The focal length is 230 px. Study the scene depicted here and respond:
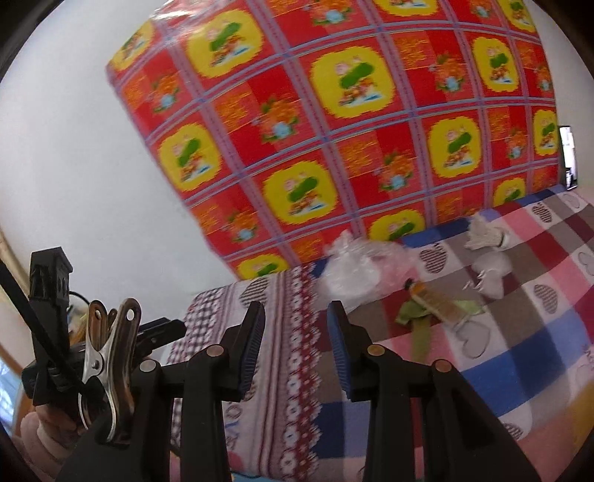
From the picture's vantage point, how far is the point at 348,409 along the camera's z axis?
22.5 centimetres

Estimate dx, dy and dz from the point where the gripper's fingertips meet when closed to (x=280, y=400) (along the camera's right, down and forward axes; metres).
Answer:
(-0.026, 0.176, 0.141)

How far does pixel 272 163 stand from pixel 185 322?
0.42 metres

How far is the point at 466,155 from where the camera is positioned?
0.30m

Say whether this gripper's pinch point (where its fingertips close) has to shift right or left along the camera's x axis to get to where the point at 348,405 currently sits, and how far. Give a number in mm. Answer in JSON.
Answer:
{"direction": "right", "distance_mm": 62}

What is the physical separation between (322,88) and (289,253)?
317 millimetres

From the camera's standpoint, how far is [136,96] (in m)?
0.27

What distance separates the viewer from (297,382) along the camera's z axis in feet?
0.93

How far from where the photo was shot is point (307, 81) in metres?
0.27

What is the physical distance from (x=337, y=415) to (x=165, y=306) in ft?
2.14

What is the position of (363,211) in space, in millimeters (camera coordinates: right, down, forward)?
(117, -68, 396)

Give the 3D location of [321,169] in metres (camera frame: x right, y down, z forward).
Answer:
(0.038, -0.128, 0.353)

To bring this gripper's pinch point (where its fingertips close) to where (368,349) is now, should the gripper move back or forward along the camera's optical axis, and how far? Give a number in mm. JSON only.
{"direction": "back", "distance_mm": 52}

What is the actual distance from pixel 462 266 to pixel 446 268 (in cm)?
2.8

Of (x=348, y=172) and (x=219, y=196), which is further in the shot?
(x=219, y=196)

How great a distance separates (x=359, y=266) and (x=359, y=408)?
22.4 cm

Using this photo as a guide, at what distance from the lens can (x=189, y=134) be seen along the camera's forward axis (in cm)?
31.8

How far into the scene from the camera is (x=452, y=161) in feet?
1.03

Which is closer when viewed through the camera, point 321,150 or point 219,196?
point 321,150

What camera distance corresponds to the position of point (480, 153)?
0.29 m

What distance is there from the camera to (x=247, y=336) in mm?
89

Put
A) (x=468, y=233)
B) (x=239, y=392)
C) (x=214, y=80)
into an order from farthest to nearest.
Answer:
(x=468, y=233), (x=214, y=80), (x=239, y=392)

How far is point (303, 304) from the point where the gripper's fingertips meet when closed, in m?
0.27

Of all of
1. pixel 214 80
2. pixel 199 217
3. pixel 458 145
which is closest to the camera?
pixel 214 80

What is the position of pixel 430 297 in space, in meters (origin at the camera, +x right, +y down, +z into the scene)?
(0.191, 0.070, 0.284)

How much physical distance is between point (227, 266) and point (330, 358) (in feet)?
1.03

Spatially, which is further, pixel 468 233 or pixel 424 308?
pixel 468 233
